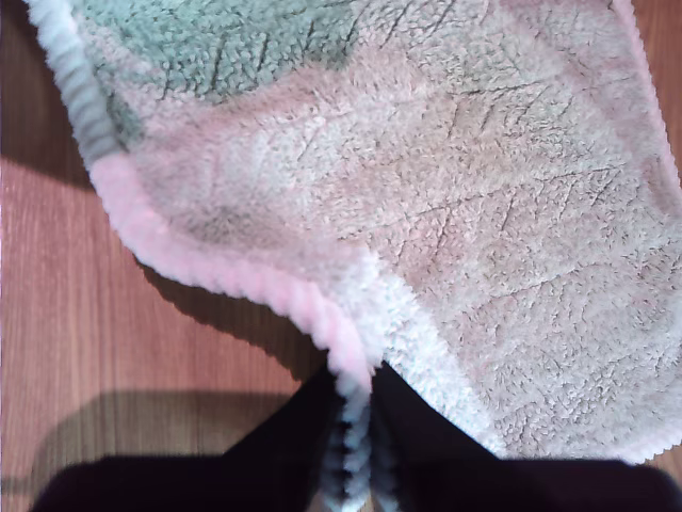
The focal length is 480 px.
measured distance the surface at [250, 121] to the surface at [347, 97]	36 mm
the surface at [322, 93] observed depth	164 mm
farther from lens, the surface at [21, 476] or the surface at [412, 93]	the surface at [412, 93]
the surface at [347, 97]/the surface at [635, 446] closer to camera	the surface at [347, 97]
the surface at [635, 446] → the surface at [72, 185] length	235 mm
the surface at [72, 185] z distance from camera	139 mm
